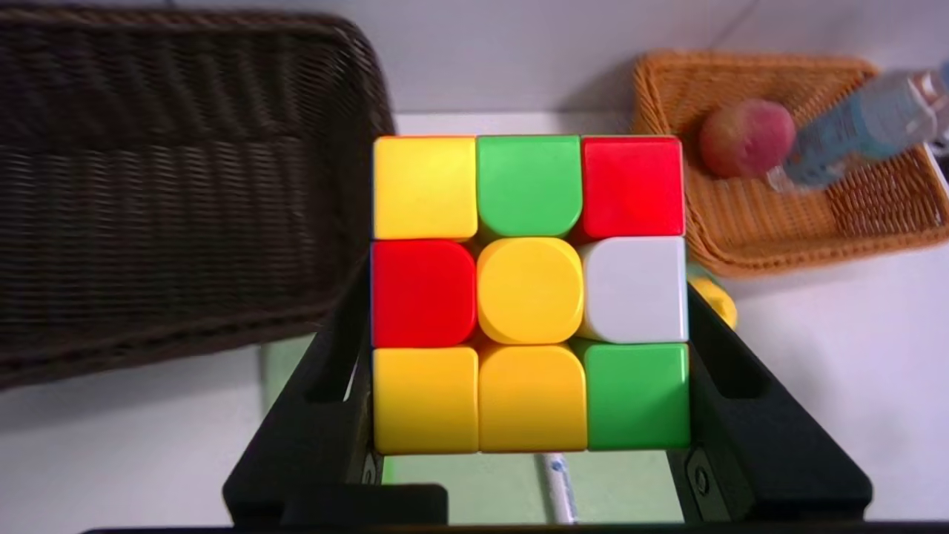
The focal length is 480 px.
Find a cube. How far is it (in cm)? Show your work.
Location: (530, 292)
Opposite edges: (530, 237), (530, 344)
Size in pixels = 344 - 237 = 107 px
True size ≈ 1.8 cm
Depth = focal length × true size / size in pixels = 480 × 1.8 / 107 = 8.1 cm
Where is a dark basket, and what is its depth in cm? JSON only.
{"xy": [171, 186], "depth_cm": 33.9}
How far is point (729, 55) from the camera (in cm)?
41.1
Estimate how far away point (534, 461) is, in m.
0.347
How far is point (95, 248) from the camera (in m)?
0.315
